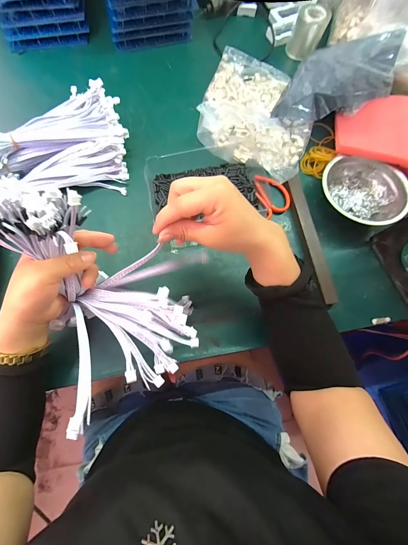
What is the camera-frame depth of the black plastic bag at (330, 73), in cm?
43.1
